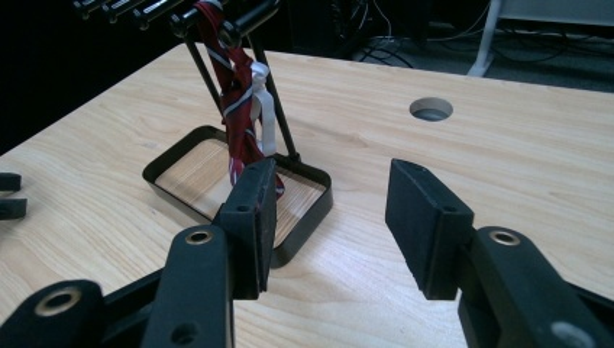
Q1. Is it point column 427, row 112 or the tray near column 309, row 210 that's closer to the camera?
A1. the tray near column 309, row 210

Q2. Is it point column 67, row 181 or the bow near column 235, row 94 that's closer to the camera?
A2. the bow near column 235, row 94

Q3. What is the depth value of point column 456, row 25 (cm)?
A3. about 177.9 cm

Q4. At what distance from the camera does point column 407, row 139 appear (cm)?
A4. about 34.9 cm

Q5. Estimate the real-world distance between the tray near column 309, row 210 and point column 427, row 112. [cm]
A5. about 21.7 cm

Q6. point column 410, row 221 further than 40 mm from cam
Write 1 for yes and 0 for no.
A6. 1

